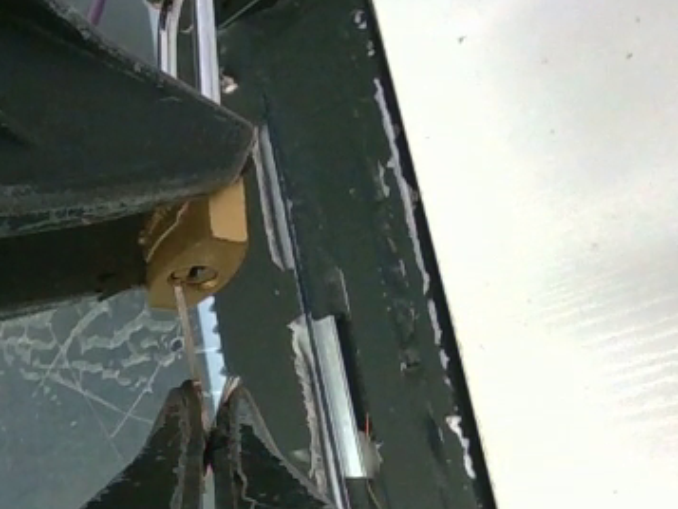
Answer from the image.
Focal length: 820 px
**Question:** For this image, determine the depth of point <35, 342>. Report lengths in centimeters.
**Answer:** 49.2 centimeters

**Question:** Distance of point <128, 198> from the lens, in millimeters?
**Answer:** 123 millimeters

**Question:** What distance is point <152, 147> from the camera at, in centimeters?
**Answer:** 12.8 centimeters

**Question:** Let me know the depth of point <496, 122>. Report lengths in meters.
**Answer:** 0.326 meters

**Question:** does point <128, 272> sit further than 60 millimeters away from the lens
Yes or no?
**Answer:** yes

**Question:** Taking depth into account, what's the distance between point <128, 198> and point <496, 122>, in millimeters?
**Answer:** 226 millimeters

